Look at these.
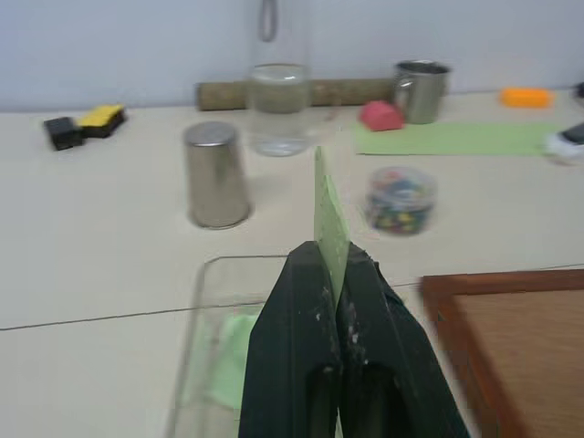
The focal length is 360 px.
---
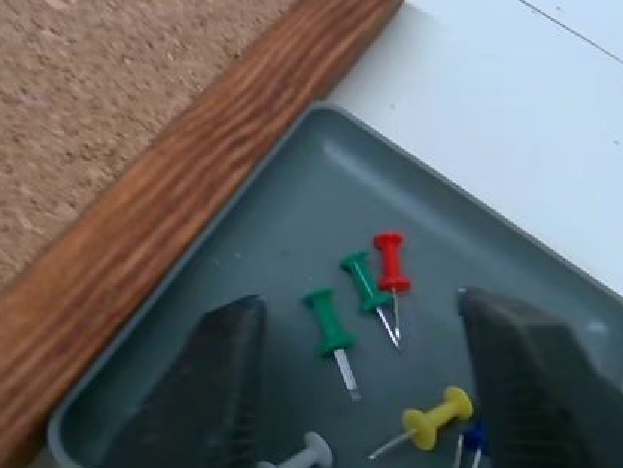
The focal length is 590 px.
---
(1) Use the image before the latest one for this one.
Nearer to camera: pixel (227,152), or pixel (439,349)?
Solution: Pixel (439,349)
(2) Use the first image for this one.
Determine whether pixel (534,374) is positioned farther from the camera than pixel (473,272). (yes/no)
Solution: No
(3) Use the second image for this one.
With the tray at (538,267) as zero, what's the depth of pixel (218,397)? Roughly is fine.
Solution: -8cm
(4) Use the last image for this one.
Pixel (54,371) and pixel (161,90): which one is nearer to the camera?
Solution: Pixel (54,371)
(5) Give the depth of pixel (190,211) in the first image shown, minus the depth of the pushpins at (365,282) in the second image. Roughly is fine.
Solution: 23cm
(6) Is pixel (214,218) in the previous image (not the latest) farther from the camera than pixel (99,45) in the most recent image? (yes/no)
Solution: Yes
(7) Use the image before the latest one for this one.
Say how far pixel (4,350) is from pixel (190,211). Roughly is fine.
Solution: 18cm
